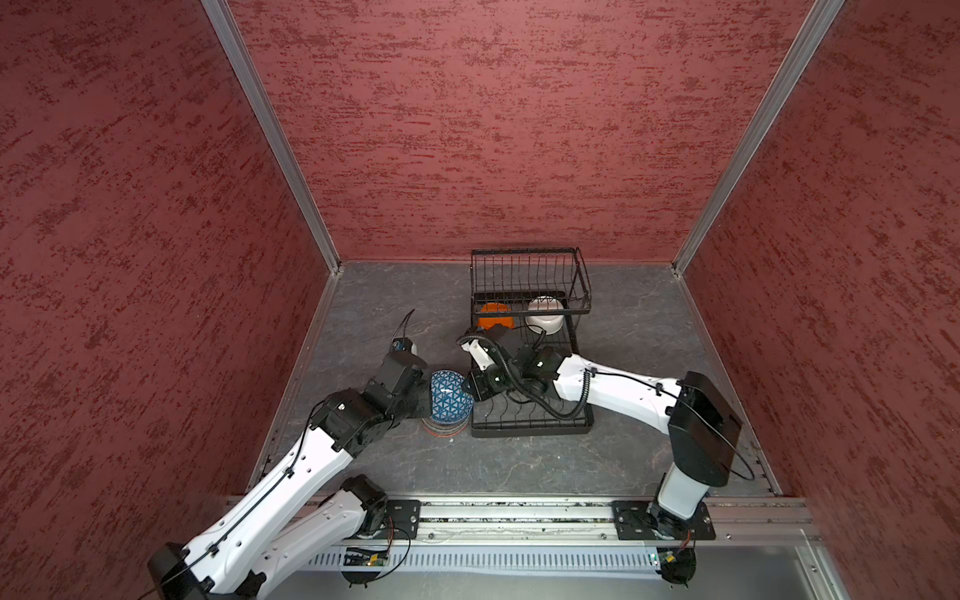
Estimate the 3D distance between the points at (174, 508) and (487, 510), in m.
0.575
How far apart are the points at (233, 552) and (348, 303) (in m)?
0.795
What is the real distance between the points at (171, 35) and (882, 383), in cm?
138.4
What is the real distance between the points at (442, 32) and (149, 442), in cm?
92.8
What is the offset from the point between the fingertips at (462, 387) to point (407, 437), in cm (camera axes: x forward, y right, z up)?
5.4, -13.6, -13.4
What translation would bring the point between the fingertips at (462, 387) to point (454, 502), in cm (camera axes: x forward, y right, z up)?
-2.6, -1.5, -24.4
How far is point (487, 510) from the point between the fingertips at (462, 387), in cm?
26.2
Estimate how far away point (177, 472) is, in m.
0.648
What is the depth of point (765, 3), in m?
0.726
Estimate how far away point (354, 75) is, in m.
0.821
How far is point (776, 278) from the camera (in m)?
0.857
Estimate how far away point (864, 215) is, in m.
0.658
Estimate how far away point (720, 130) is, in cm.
92.8
